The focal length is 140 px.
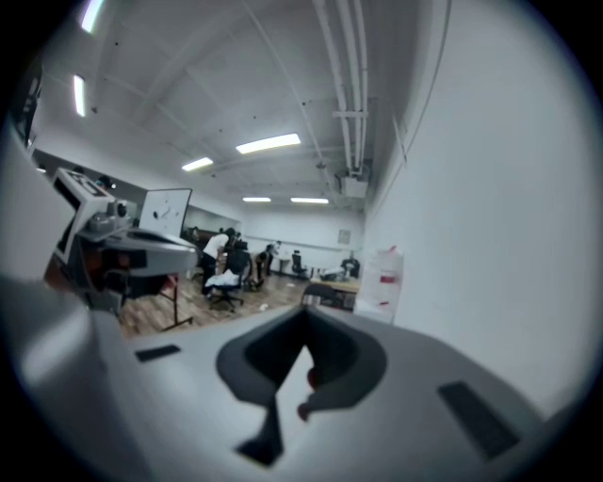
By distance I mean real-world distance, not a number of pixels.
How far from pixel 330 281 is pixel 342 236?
3348 millimetres

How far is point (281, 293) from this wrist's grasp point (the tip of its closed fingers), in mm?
4066

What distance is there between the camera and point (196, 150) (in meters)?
3.155

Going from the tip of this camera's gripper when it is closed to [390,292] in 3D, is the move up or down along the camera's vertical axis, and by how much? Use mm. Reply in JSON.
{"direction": "down", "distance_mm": 385}

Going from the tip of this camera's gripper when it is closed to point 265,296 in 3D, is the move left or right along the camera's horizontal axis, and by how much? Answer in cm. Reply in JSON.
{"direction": "left", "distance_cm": 102.4}

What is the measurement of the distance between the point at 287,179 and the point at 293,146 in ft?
4.983

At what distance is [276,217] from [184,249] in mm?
6425

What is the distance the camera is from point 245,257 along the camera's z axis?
2.669 m

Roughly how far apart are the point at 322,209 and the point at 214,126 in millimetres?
4699

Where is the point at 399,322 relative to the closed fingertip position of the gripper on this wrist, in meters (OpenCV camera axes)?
(0.657, 0.538, 0.672)

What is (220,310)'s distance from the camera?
2.116m

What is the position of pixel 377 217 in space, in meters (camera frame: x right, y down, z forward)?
(1.324, -0.356, 2.434)

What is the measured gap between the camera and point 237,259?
2.585 meters

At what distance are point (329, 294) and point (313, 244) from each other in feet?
13.394

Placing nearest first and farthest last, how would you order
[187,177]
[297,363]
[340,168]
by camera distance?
[297,363] → [340,168] → [187,177]

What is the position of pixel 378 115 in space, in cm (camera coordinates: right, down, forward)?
(107.9, -182.1, 156.6)

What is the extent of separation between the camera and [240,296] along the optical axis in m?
2.971

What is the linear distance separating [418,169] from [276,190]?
5047mm

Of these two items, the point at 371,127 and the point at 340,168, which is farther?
the point at 340,168

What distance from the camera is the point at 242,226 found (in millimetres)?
6840

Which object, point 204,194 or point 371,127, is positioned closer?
point 371,127

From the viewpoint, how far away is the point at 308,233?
598.7 cm

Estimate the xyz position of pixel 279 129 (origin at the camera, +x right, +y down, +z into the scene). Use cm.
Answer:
(-55.8, -226.8, 251.1)

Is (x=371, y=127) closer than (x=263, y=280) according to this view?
Yes

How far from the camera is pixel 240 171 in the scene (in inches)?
168.78

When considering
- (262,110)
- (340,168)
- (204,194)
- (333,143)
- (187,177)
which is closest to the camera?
(262,110)

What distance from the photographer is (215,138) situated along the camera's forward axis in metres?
2.781
